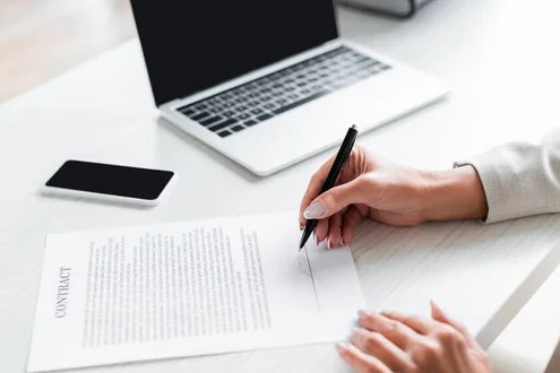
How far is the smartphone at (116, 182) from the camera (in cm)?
95.8
